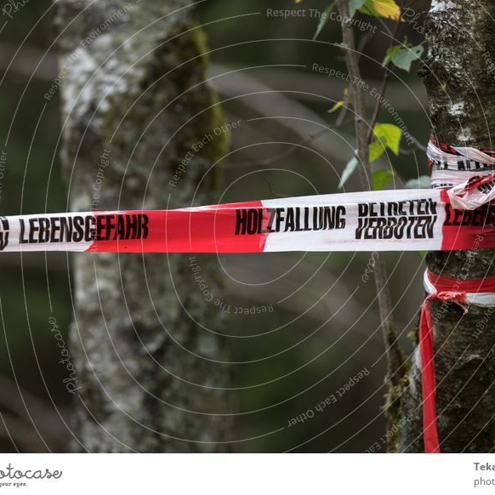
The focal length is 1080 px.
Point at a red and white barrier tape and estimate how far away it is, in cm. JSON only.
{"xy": [488, 291], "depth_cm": 138.6}
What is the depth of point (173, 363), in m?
1.896
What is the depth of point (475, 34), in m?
1.362
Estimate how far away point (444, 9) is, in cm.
137.2
